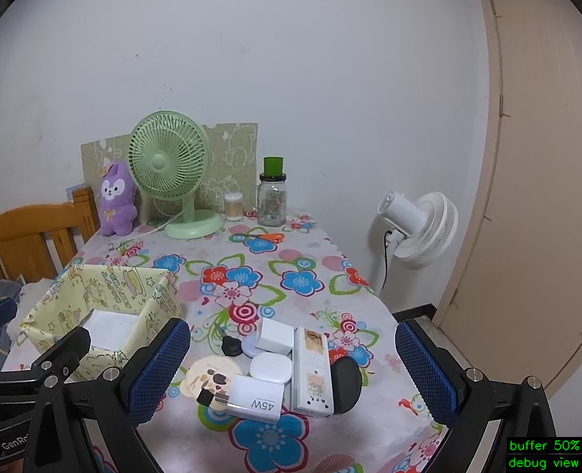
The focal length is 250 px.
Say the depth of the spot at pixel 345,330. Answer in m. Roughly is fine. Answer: 0.35
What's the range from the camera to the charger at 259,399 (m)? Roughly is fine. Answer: 0.22
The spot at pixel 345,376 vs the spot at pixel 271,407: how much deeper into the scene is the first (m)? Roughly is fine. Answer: 0.04
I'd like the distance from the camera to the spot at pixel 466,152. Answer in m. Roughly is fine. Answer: 0.89
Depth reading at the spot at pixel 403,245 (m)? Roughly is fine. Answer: 0.79
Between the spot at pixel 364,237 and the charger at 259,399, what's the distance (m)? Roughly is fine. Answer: 0.83
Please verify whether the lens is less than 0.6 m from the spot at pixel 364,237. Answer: No
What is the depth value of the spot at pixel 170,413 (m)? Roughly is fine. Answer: 0.21
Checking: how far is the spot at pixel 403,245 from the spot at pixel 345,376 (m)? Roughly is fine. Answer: 0.65
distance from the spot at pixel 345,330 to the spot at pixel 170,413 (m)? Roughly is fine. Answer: 0.27
